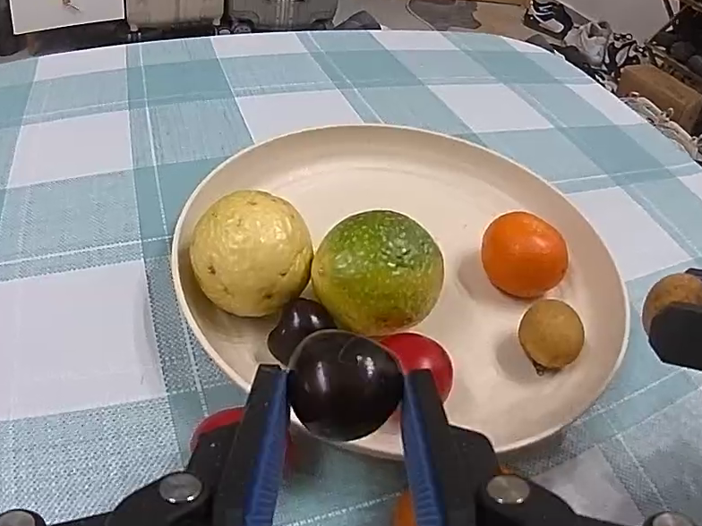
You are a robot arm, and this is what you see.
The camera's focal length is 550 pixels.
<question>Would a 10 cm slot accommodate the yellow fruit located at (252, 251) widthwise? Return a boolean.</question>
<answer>True</answer>
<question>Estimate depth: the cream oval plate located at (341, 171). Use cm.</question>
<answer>Somewhere near 29.4 cm.</answer>
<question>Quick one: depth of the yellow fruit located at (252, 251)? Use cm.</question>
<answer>Its depth is about 19.0 cm.</answer>
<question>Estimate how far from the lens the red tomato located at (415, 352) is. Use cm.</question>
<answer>I'd estimate 18.1 cm.</answer>
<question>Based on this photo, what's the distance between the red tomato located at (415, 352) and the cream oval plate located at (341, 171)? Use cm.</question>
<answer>Best guess: 13.8 cm.</answer>
